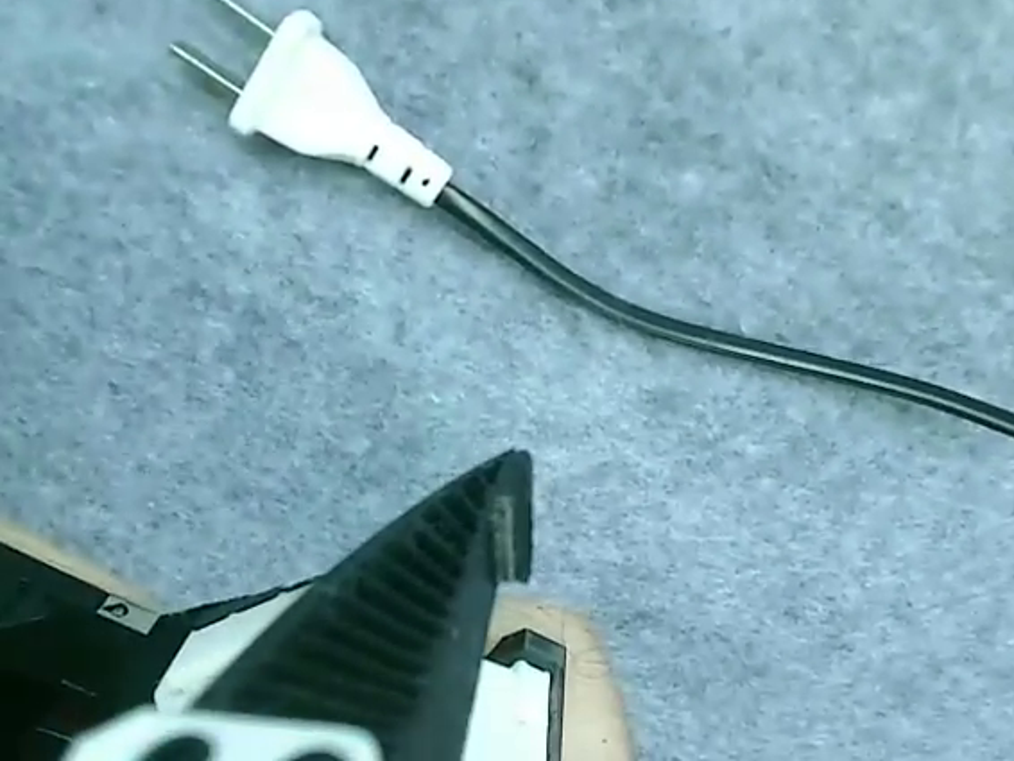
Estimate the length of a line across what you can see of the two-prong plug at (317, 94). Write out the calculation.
True size ≈ 1.9 cm
Opposite edges: (295, 151), (336, 48)
Size in pixels = √((336 − 295)² + (151 − 48)²) = 111 px
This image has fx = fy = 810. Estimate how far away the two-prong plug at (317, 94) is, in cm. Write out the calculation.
Depth = focal length × true size / size in pixels = 810 × 1.9 / 111 = 13.9 cm
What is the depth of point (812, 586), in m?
0.202
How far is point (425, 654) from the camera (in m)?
0.088
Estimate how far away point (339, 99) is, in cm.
14.2
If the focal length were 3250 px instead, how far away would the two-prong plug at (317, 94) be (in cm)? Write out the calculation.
Depth = focal length × true size / size in pixels = 3250 × 1.9 / 111 = 55.6 cm
